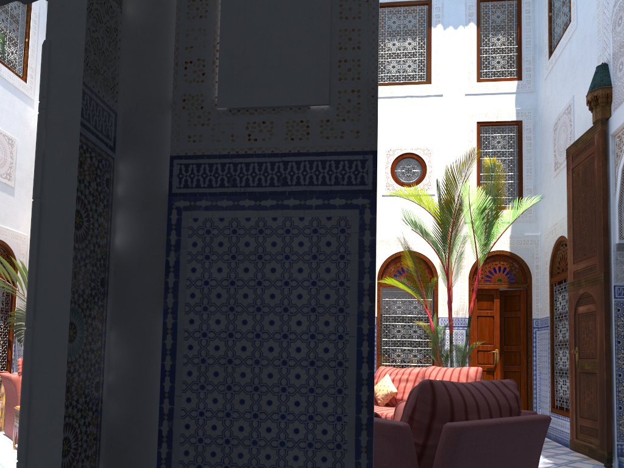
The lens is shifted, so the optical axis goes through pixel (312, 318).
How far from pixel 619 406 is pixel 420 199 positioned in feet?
8.13

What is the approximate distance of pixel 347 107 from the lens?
1.18 m

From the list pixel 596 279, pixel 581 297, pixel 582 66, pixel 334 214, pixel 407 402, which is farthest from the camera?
pixel 582 66

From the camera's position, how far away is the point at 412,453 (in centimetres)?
168

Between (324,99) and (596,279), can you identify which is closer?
(324,99)

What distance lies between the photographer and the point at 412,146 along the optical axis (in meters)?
5.84

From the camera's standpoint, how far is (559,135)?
500 centimetres

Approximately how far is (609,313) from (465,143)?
9.01ft

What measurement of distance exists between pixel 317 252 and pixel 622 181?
3.48 metres

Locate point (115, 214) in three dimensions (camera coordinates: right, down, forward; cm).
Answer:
(-46, -24, 124)

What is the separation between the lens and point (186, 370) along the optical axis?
1.18m

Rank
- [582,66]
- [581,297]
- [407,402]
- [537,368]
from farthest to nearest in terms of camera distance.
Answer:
[537,368] → [582,66] → [581,297] → [407,402]

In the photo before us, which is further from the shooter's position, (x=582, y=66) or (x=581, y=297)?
(x=582, y=66)

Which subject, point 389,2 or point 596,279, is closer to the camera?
point 596,279

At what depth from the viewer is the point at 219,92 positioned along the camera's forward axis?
1.22m

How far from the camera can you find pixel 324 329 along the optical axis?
45.4 inches

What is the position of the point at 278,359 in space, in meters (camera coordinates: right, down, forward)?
(-0.07, 0.09, 1.16)

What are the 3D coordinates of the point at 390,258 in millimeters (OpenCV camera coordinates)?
(848, -653, 5781)

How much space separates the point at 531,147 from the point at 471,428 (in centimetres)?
491

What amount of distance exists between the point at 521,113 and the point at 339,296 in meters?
5.50

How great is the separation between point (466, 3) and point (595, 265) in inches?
144

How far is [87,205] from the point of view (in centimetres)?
113

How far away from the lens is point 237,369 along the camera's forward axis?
117 cm
